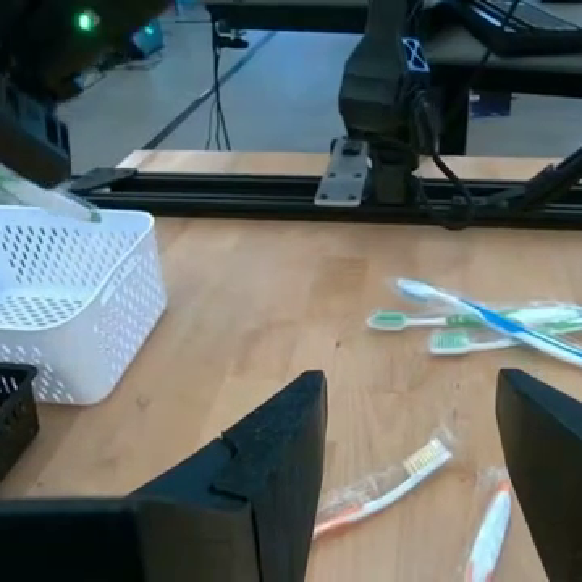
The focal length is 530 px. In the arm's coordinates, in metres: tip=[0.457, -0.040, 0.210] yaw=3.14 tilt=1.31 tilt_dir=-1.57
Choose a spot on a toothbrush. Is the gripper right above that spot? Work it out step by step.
Toothbrush: pixel (414, 290)
Going straight down, the gripper lands: below the image
Error right in the image ≈ 0.036 m
Error up in the image ≈ 0.307 m
Image right, in the arm's axes = (cos(yaw), sin(yaw)) = (cos(3.14), sin(3.14)) = (-1.000, 0.002)
Image up, in the arm's axes = (-sin(yaw), cos(yaw)) = (-0.002, -1.000)
Move = error right × image right + error up × image up = 0.036 × (-1.000, 0.002) + 0.307 × (-0.002, -1.000) = (-0.037, -0.307) m
Goal = tip + move = (0.457, -0.040) + (-0.037, -0.307) = (0.420, -0.347) m
Distance to move = √((-0.037)² + (-0.307)²) = 0.309 m
Lined up (within 0.02 m)? 0.309 ≥ 0.02, so no
